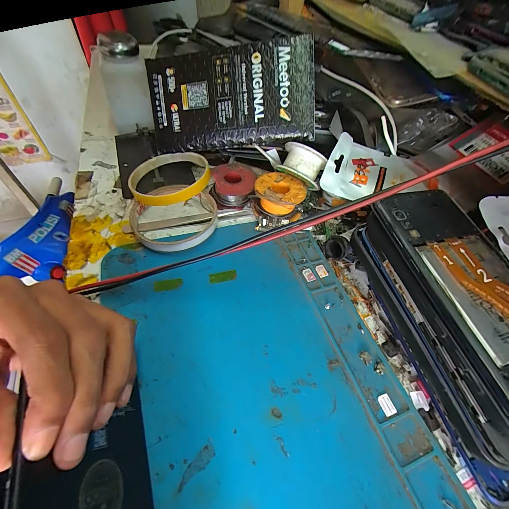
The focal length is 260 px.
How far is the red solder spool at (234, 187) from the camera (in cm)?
28.1
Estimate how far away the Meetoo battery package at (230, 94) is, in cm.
26.6
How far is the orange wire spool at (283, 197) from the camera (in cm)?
27.3
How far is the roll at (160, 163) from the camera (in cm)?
26.7
